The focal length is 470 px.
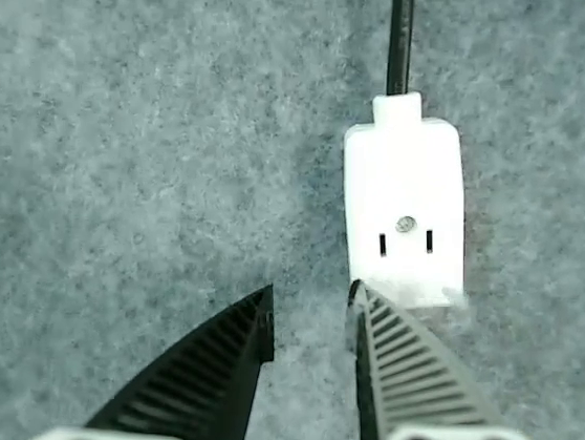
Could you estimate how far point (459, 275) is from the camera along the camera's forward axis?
0.128m

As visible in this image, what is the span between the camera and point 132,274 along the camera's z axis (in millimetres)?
153

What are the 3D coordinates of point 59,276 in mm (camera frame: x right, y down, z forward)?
(-77, 19, 157)

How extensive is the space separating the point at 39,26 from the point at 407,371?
13.0cm

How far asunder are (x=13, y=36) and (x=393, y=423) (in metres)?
0.139

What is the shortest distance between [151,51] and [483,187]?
10.0 cm

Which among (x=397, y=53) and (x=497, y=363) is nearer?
(x=397, y=53)

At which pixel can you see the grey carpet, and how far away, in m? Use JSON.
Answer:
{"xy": [121, 137], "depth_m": 0.140}

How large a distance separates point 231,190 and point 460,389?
0.083 meters

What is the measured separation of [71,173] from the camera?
0.145 metres

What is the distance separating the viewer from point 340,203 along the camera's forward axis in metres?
0.139

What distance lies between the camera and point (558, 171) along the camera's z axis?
13.0 centimetres

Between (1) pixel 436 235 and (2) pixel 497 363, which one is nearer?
(1) pixel 436 235

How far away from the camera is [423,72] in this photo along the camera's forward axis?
126 mm

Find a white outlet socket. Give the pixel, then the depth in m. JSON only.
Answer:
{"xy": [402, 215], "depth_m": 0.124}

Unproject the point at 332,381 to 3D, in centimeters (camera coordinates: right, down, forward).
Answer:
(1.4, 5.5, 16.0)

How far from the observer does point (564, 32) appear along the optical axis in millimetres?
119

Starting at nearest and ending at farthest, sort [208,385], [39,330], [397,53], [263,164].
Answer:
[208,385]
[397,53]
[263,164]
[39,330]

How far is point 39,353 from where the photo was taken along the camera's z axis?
0.168 m
